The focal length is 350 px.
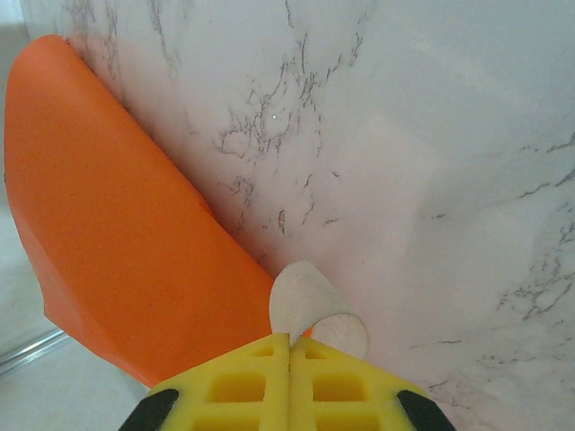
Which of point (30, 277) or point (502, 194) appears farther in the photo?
point (30, 277)

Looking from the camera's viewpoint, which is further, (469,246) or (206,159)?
(206,159)

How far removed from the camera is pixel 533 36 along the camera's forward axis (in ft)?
0.293

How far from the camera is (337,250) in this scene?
0.553 feet

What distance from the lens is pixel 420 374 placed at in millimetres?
161

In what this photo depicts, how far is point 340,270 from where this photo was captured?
17.3cm

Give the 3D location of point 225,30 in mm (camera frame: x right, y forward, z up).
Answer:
(-30, 167, 89)

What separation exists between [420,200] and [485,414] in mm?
93

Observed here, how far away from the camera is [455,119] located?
11.0 cm

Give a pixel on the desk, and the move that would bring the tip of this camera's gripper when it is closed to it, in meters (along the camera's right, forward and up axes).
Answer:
(404, 135), offset (0.041, 0.031, 0.065)

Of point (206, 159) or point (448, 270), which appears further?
point (206, 159)

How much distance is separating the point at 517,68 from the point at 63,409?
0.931m

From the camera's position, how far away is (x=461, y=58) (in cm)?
10.3

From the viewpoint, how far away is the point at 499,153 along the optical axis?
0.343 feet

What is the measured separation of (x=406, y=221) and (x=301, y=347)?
0.242 ft

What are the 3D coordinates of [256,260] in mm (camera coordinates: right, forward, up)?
(-19, 223, -27)

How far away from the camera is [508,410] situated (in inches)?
5.29

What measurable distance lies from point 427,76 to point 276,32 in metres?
0.068
